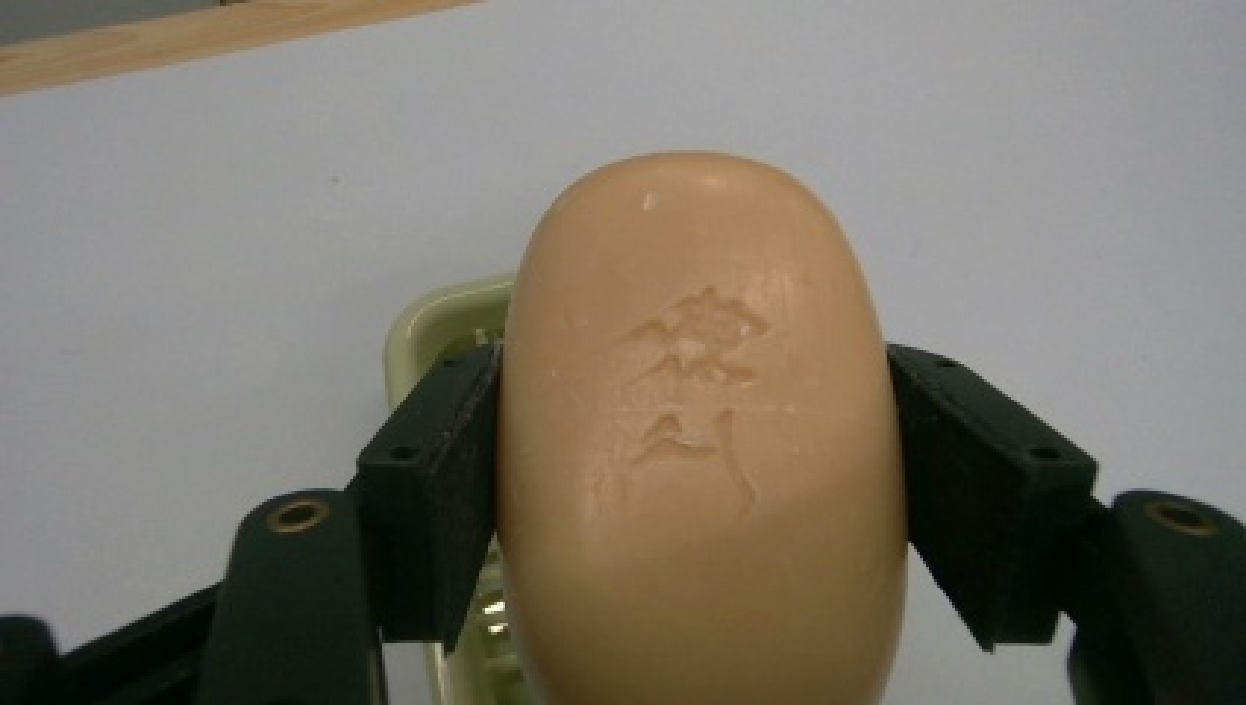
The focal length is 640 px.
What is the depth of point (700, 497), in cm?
7.3
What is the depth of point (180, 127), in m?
0.243
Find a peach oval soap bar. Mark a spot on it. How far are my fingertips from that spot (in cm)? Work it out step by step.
Where the fingertips would meet: at (677, 395), depth ~ 11.4 cm
Peach oval soap bar: at (703, 480), depth ~ 7.4 cm
Forward = object depth - fingertip depth = 7.4 - 11.4 = -4.0 cm
Right of the fingertips ~ 0.0 cm
Down from the fingertips ~ 0.7 cm
Distance = sqrt(forward**2 + right**2 + down**2) = sqrt((-4.0)**2 + 0.0**2 + 0.7**2) = 4.1 cm
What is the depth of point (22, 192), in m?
0.225
